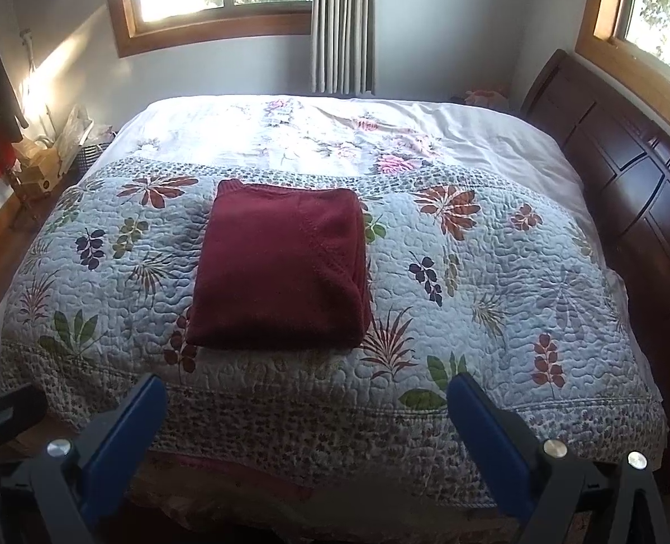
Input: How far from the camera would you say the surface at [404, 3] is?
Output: 1447 mm
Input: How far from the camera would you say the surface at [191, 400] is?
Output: 456 mm
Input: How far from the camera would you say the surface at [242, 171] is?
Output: 766 mm
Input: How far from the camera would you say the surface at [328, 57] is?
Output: 1660 mm
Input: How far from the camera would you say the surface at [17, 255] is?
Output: 1584 mm
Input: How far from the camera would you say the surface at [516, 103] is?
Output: 1752 mm
